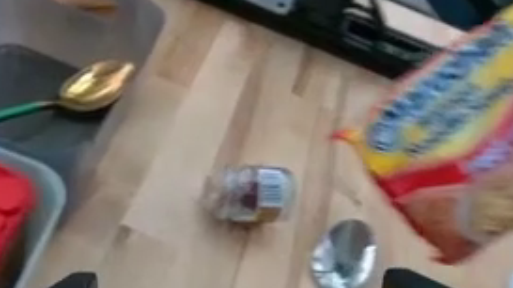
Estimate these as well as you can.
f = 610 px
1. Quick check: width of the small spice jar near 250,191?
[A] 8.5 centimeters [B] 1.9 centimeters [C] 4.0 centimeters [D] 0.9 centimeters
[C] 4.0 centimeters
2. Guess the length of the small spice jar near 250,191.
[A] 6.3 centimeters [B] 3.0 centimeters
[A] 6.3 centimeters
